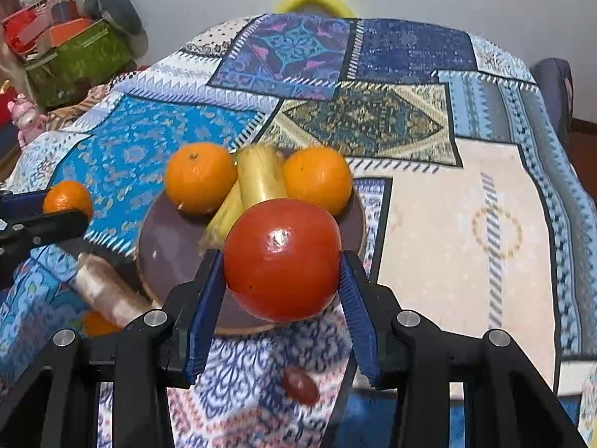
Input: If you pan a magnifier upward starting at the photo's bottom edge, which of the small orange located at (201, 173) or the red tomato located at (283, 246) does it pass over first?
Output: the red tomato
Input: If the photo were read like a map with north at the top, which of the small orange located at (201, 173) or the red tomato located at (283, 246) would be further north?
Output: the small orange
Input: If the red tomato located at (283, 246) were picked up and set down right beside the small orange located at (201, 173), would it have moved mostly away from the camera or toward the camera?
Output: away from the camera
